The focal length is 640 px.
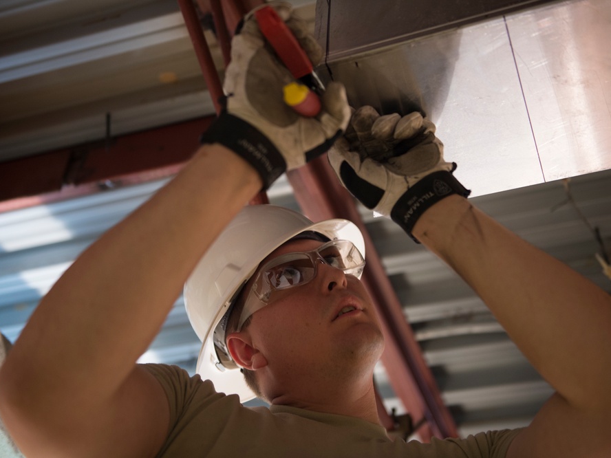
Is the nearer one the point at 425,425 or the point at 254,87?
the point at 254,87

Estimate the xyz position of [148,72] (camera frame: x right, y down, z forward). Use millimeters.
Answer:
(-822, -818, 3356)

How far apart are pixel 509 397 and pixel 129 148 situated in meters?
3.38

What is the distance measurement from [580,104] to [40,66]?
2589 millimetres

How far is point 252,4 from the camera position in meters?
2.89

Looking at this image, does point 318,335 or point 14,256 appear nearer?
point 318,335

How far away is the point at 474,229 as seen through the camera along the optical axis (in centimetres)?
168

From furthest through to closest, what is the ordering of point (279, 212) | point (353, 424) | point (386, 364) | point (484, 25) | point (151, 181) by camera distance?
point (386, 364), point (151, 181), point (279, 212), point (353, 424), point (484, 25)

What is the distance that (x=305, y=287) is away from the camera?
212 centimetres

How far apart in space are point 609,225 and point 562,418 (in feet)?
8.45

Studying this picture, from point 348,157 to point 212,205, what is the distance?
562mm

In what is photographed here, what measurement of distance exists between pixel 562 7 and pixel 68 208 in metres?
2.87

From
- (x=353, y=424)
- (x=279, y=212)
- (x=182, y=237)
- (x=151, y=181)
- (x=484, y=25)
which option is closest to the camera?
(x=182, y=237)

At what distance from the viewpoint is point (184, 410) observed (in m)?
1.71

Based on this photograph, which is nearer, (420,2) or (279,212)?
(420,2)

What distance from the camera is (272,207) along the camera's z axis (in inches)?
95.9

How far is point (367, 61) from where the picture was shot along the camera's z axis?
1669 mm

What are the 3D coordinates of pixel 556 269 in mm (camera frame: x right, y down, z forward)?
(621, 101, 1608)

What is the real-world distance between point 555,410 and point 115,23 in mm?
2568

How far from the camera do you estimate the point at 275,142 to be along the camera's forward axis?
1.44 meters

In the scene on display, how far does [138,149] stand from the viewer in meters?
3.45

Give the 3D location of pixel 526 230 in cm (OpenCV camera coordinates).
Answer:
(134, 1, 392)

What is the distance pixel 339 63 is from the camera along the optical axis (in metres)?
1.67
